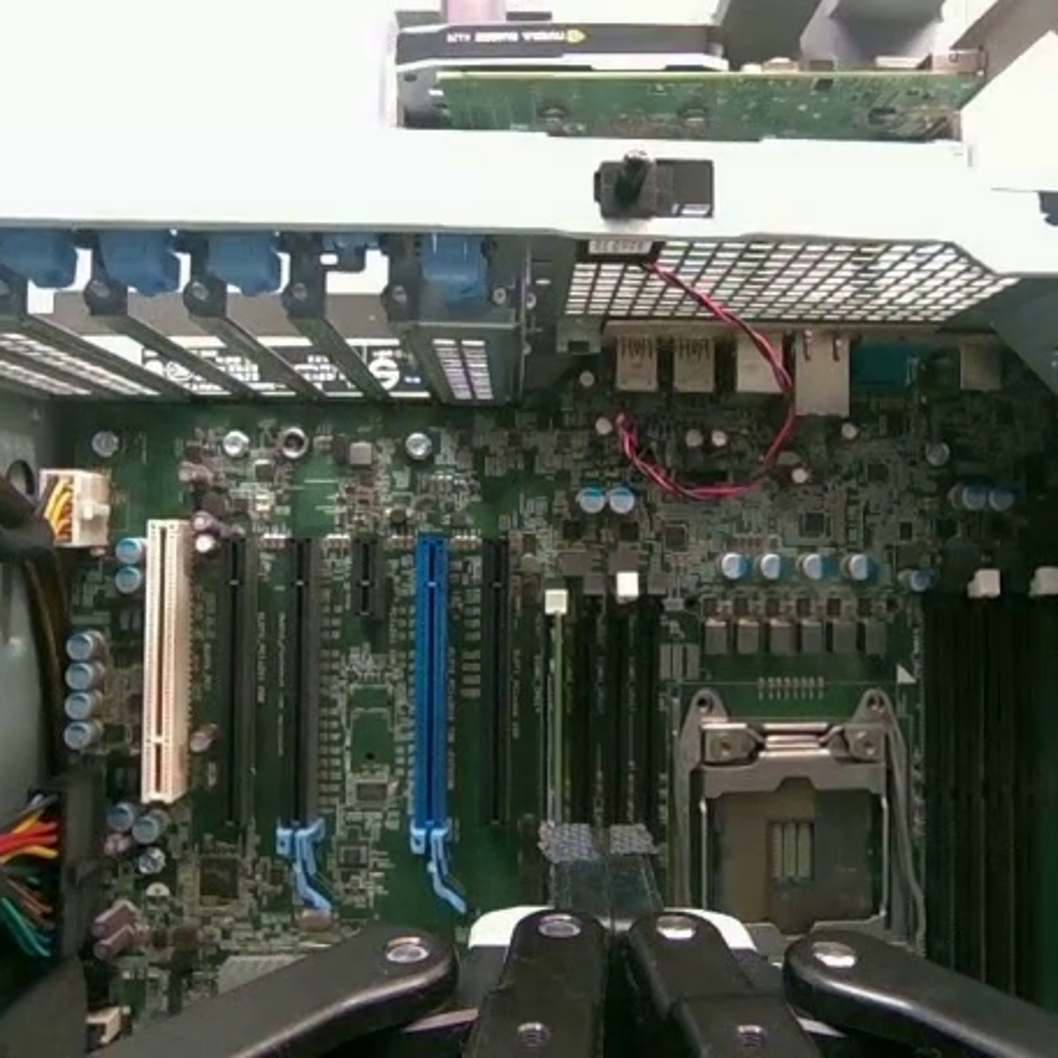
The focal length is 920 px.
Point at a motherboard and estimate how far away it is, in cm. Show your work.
Pixel: (418, 664)
Edge pixels: (71, 717), (921, 638)
Span in the image = sqrt((921 - 71)^2 + (717 - 638)^2) = 854 px
True span ≈ 27.4 cm
Depth = focal length * true span / span in the image = 920 * 27.4 / 854 = 29.5 cm
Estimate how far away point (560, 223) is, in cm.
15.1
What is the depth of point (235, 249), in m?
0.18
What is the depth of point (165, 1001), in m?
0.29
